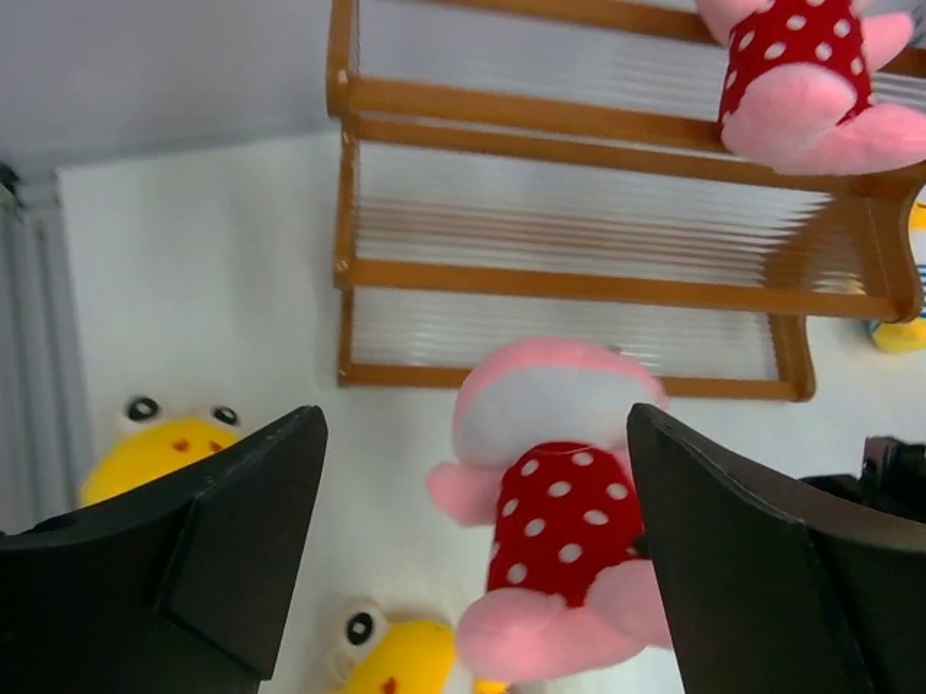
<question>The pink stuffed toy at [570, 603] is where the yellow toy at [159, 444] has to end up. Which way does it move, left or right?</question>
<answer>right</answer>
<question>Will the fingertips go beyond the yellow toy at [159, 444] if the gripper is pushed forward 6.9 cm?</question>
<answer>no</answer>
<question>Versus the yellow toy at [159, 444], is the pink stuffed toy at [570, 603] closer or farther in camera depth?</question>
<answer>closer</answer>
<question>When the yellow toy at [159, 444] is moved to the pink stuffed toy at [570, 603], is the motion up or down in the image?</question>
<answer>down</answer>
